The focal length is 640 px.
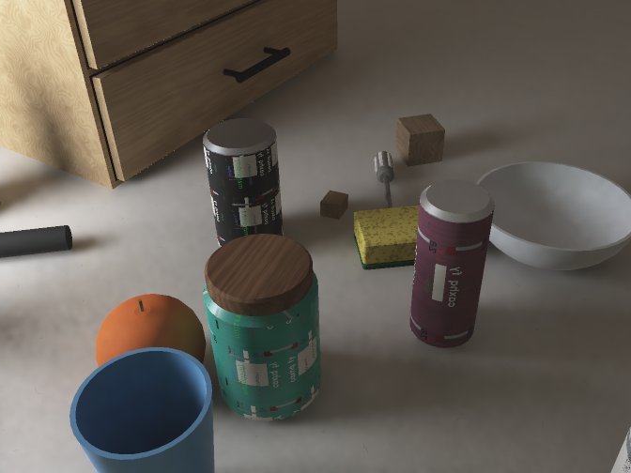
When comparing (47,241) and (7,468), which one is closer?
(7,468)

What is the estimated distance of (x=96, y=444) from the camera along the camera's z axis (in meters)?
0.365

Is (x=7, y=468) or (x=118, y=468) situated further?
(x=7, y=468)

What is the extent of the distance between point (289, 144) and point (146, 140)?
17.5 cm

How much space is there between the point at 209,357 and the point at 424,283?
0.604 feet

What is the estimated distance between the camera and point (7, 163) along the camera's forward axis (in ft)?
2.586

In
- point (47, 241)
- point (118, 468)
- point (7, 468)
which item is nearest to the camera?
point (118, 468)

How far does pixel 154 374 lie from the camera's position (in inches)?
15.29

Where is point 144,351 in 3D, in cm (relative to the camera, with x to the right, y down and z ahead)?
(-10.1, 6.8, 37.9)

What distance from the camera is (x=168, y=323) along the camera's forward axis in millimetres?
457

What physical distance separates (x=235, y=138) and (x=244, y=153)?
2.3 cm

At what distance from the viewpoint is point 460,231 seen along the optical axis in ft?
1.465

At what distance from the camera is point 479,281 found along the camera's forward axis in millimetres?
487

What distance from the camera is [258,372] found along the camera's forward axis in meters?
0.432

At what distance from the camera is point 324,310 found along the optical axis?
0.563 meters

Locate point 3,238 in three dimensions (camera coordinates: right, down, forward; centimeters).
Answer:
(-30.3, 0.2, 62.1)

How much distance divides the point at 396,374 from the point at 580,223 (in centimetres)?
27.3

